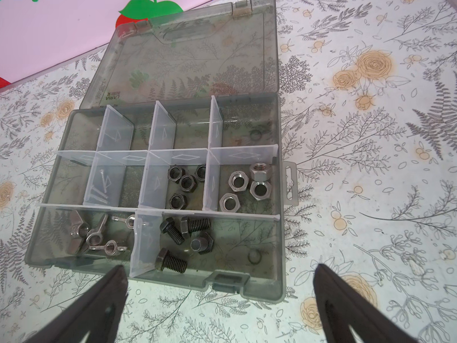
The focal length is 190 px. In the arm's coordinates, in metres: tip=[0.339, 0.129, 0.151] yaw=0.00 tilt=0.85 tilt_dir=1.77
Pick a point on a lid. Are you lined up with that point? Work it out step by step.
Lid: at (205, 51)
Where the gripper would land, going straight down: (248, 261)
Error right in the image ≈ -0.057 m
Error up in the image ≈ 0.303 m
Image right, in the arm's axes = (cos(yaw), sin(yaw)) = (cos(0.00), sin(0.00)) = (1.000, 0.000)
Image up, in the arm's axes = (-sin(yaw), cos(yaw)) = (0.000, 1.000)
Move = error right × image right + error up × image up = -0.057 × (1.000, 0.000) + 0.303 × (0.000, 1.000) = (-0.057, 0.303) m
Goal = tip + move = (0.339, 0.129) + (-0.057, 0.303) = (0.282, 0.432) m
Length of the move = √((-0.057)² + 0.303²) = 0.308 m
Lined up (within 0.02 m)? 0.308 ≥ 0.02, so no
